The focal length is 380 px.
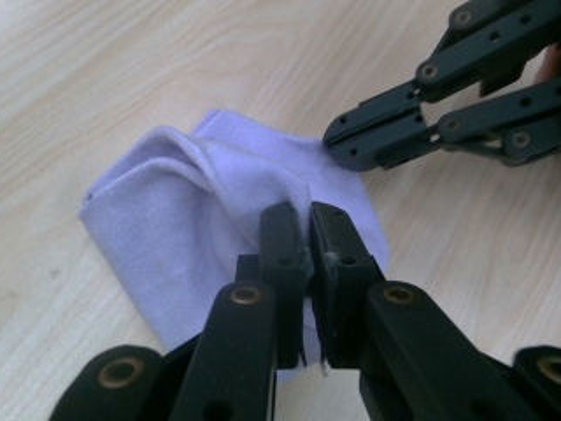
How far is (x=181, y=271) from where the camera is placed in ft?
0.389

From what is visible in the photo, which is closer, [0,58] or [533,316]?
[0,58]

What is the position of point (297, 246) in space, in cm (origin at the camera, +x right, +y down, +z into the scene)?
(0.4, 0.8, 8.6)

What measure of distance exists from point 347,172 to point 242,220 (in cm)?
8.6

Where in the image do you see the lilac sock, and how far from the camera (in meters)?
(183, 218), 0.119 meters

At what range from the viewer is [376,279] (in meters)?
0.079

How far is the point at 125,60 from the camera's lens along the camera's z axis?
174mm

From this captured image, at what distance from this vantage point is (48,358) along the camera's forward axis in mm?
131

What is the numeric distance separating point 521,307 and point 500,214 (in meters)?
0.048

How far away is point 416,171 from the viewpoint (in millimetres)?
199

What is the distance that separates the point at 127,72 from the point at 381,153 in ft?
0.393

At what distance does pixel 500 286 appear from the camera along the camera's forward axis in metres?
0.192

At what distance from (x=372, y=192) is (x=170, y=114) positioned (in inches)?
4.03

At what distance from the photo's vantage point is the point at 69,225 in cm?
14.6

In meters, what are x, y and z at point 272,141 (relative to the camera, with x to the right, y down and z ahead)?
(-0.004, -0.031, 0.171)

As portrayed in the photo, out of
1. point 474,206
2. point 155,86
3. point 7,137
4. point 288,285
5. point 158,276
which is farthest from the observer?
point 474,206

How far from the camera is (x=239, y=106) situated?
18.3cm

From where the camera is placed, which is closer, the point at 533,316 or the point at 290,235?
the point at 290,235
